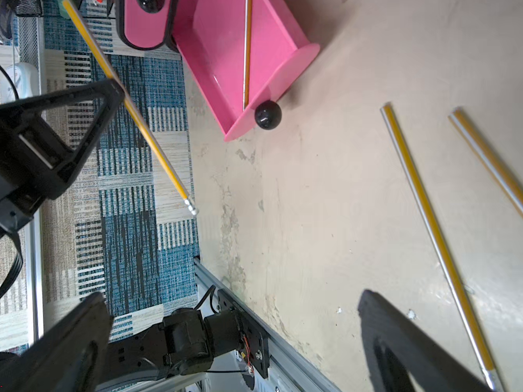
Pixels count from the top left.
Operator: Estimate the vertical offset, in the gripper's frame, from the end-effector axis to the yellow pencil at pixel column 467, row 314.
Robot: down by 3in
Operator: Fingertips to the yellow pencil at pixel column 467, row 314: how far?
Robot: ~7in
